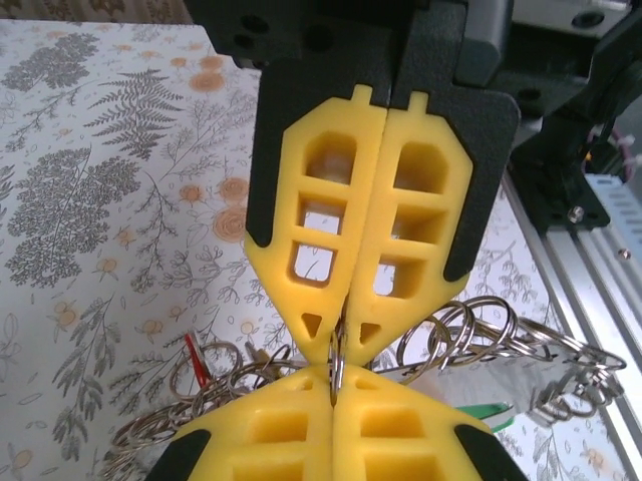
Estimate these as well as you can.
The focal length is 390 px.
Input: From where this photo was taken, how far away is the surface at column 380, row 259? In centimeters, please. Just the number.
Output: 8.9
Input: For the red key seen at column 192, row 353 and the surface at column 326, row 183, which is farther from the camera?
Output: red key seen at column 192, row 353
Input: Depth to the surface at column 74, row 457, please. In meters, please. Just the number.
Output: 0.230
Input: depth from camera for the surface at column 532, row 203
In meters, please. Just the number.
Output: 0.363
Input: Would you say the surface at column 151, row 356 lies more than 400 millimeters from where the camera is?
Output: no
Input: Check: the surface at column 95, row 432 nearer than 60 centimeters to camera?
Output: yes
